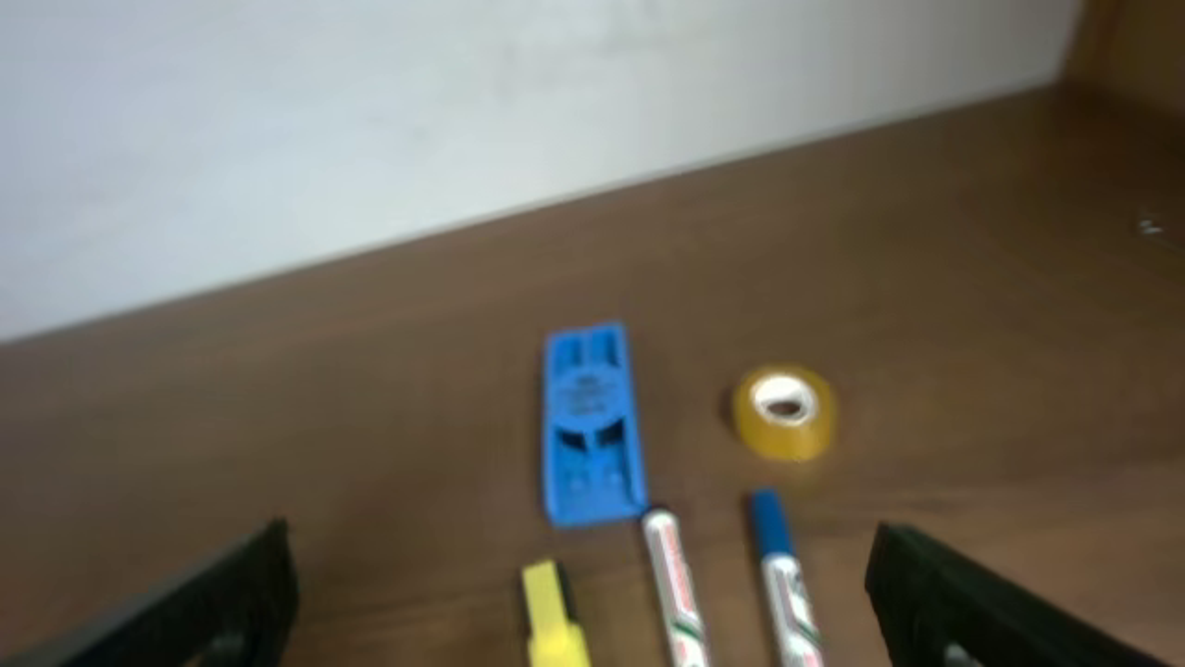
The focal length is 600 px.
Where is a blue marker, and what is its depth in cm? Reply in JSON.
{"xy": [797, 630], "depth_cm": 24.8}
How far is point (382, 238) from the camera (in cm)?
62.7
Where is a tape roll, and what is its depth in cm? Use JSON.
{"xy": [784, 404], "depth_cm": 35.4}
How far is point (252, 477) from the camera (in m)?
0.403
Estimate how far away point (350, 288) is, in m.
0.575
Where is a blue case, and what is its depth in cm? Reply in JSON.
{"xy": [595, 473], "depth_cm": 33.9}
